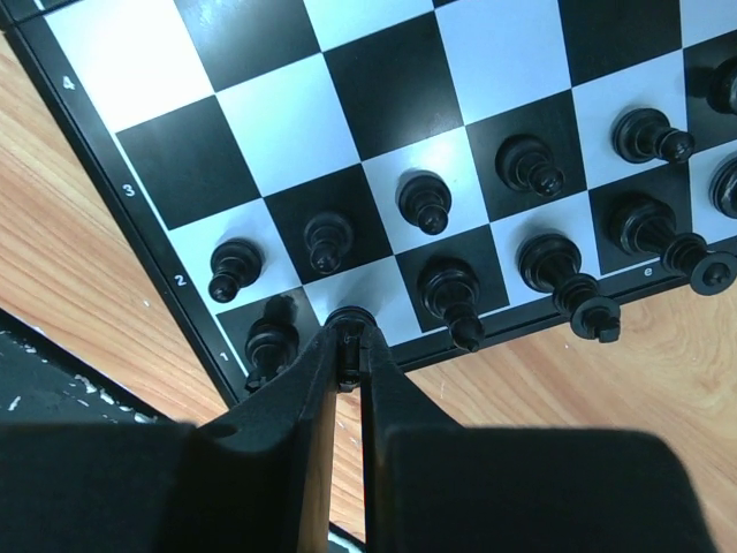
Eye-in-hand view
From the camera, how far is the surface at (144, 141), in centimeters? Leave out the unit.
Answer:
14.0
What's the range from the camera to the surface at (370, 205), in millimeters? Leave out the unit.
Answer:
151
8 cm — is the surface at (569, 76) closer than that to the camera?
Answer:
No
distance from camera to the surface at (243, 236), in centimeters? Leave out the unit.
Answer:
15.4
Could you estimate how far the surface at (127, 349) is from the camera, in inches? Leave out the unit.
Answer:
7.4
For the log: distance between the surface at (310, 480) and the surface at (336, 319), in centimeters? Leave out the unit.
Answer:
10.2
